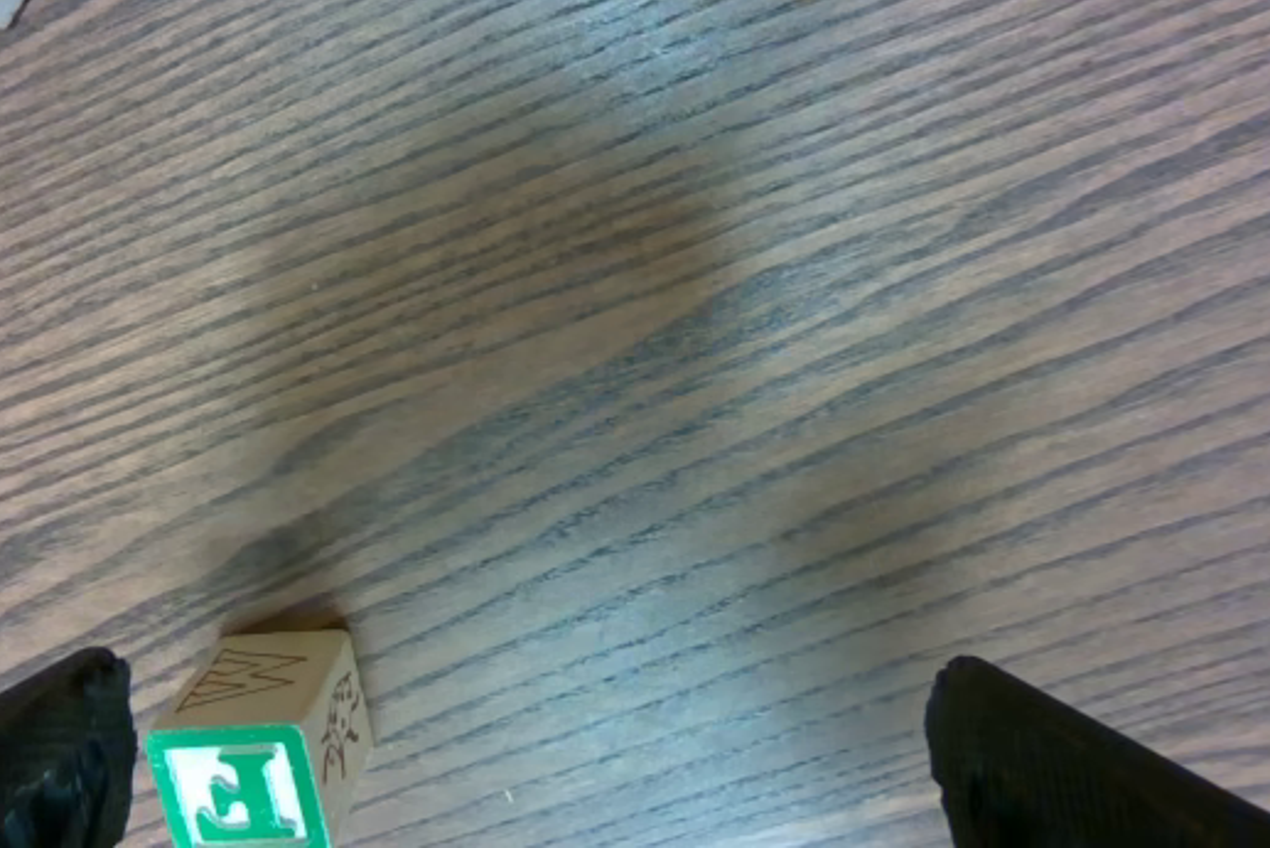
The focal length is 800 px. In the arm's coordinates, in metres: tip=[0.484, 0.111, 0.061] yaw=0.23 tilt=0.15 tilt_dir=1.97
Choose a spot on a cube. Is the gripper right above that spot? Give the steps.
Cube: at (264, 738)
Where the gripper would land: (558, 488)
Offset right in the image: about -0.052 m
Offset up in the image: about -0.036 m
Image right, in the arm's axes = (cos(yaw), sin(yaw)) = (cos(0.23), sin(0.23)) = (0.974, 0.228)
Image up, in the arm's axes = (-sin(yaw), cos(yaw)) = (-0.228, 0.974)
Move = offset right * image right + offset up * image up = -0.052 * (0.974, 0.228) + (-0.036) * (-0.228, 0.974) = (-0.042, -0.047) m
New position = tip + move = (0.484, 0.111) + (-0.042, -0.047) = (0.442, 0.064) m
Distance to move = sqrt((-0.042)^2 + (-0.047)^2) = 0.063 m
Lined up (within 0.02 m)? 0.063 >= 0.02, so no
